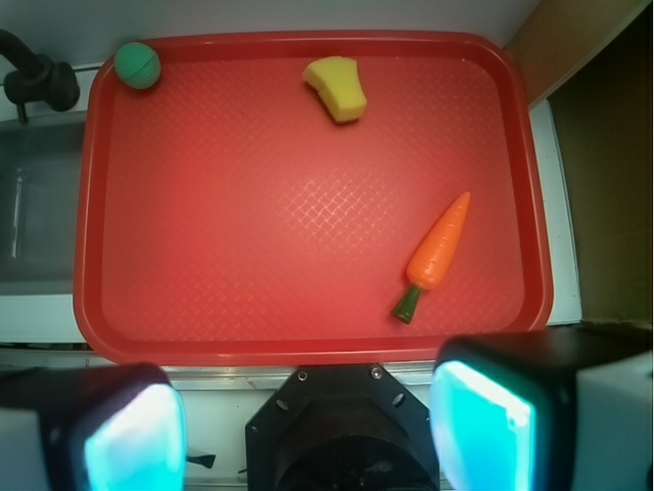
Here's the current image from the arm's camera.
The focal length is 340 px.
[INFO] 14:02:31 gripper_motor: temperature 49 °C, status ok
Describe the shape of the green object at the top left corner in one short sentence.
It is round like a ball.
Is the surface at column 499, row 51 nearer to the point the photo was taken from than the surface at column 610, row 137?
no
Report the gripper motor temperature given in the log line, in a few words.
49 °C
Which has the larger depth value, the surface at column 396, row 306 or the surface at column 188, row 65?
the surface at column 188, row 65
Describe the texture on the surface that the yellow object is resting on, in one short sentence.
It has a fine raised crisscross pattern.
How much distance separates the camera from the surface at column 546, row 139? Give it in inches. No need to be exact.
12 inches
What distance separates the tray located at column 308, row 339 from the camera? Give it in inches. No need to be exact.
11 inches
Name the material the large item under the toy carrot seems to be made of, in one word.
Plastic
